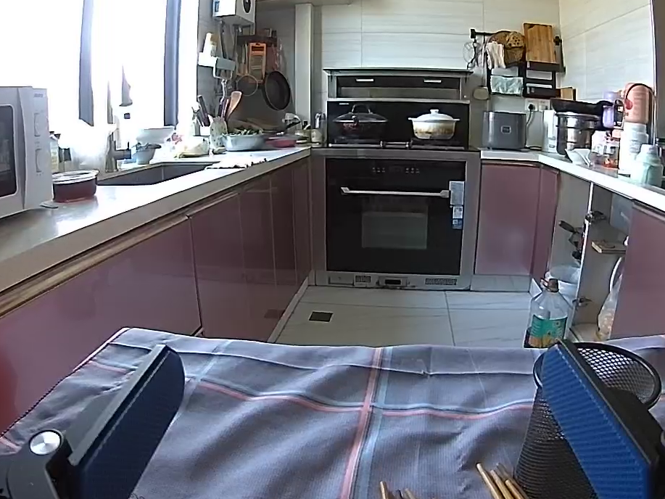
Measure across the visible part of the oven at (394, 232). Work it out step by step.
True span ≈ 75.0 cm
Opposite edges: (393, 286), (396, 151)
Span in the image = √((396 - 393)² + (286 - 151)²) = 135 px
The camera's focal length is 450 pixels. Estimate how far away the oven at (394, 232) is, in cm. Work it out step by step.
Distance from the camera = focal length × true span / span in the image = 450 × 75.0 / 135 = 250.0 cm
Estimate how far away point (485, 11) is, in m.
2.588
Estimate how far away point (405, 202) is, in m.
2.371
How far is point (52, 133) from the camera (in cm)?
115.6
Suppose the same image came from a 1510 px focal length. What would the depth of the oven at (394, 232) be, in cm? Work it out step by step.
Distance from the camera = focal length × true span / span in the image = 1510 × 75.0 / 135 = 838.9 cm
